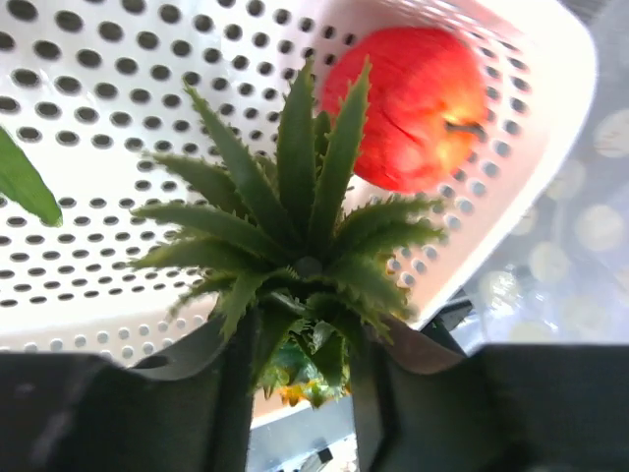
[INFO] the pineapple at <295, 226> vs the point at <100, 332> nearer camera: The pineapple at <295, 226>.
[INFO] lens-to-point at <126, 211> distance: 18.2 centimetres.
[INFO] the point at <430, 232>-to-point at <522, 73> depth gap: 3.8 centimetres.
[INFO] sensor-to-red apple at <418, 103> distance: 13.6 centimetres.
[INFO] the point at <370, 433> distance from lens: 9.2 centimetres.
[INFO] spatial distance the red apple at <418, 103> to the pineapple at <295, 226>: 6.4 centimetres.
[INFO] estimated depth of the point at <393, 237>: 10.7 centimetres.
